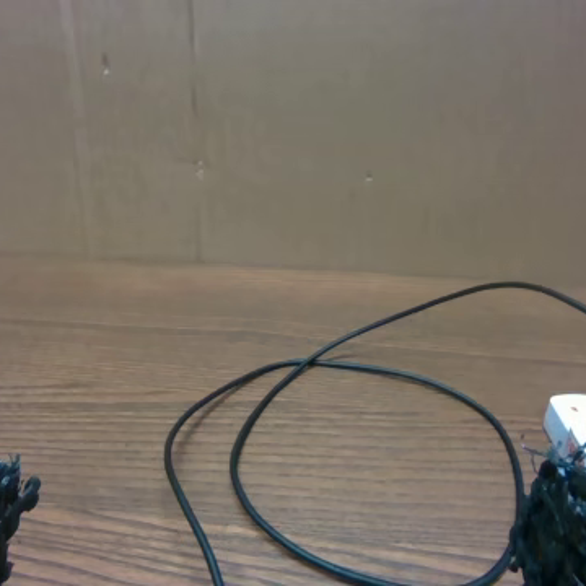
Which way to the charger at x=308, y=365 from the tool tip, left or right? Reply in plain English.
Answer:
Aligning the TCP with the charger at x=308, y=365 requires a shift to the right.
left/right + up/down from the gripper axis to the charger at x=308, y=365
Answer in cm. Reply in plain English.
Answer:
To center the charger at x=308, y=365 on the tool axis, the gripper moves 2.5 cm to the right and 17.7 cm down.
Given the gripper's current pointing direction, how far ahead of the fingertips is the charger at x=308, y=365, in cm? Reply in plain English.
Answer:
The forward distance from the fingertips along the gripper's pointing direction to the charger at x=308, y=365 is 31.7 cm.
